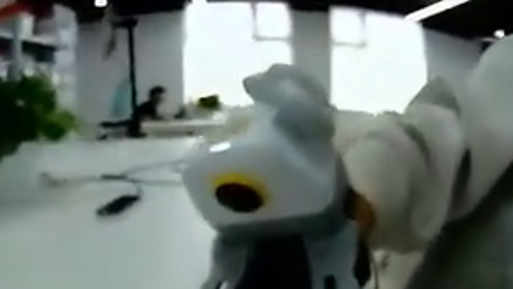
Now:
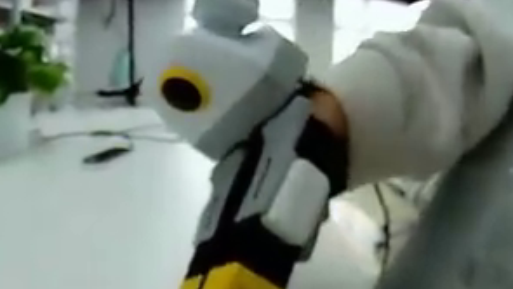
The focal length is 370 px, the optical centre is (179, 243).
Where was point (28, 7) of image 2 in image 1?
[28, 37]
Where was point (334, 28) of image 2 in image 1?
[332, 45]
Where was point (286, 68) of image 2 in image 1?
moved
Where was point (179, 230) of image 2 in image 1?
out of view
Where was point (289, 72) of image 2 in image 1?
moved
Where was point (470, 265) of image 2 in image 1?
out of view
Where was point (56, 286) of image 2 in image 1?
out of view
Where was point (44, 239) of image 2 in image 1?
out of view
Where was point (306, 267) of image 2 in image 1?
out of view
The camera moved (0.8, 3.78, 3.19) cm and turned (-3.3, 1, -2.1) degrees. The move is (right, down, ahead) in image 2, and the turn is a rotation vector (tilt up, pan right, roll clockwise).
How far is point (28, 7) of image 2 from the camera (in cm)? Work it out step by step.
In image 1: (28, 37)
Lens distortion: too large to triangulate
Estimated depth ~ 292.2 cm
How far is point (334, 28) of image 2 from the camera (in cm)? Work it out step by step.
In image 1: (332, 45)
Lens distortion: too large to triangulate
Estimated depth ~ 431.4 cm
